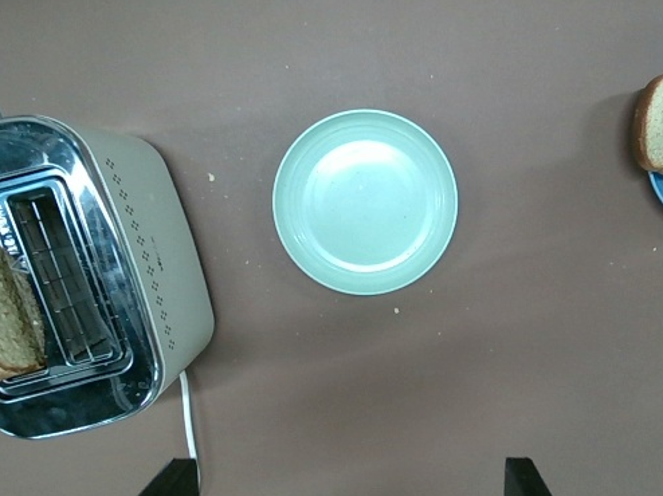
Query: If the camera pans left, does the toaster leave the frame later or earlier than whatever is at the centre right now?
Result: Later
Query: Should someone behind the camera, looking the same way, grab the toaster with their right or left hand if they want to reach across their body?
Result: Right
